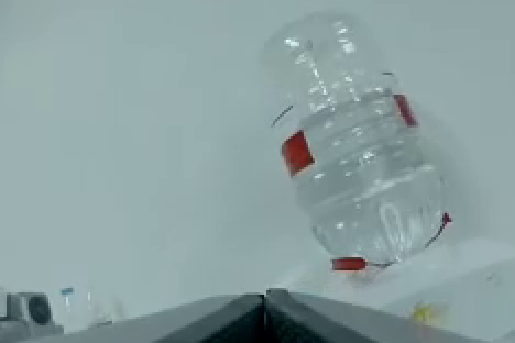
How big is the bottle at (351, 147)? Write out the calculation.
Real span ≈ 42.7 cm
Edge pixels: (298, 23), (399, 260)
Span in the image = √((399 − 298)² + (260 − 23)²) = 258 px
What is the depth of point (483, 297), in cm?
36.6
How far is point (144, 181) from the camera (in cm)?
85.5
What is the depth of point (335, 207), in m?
0.50
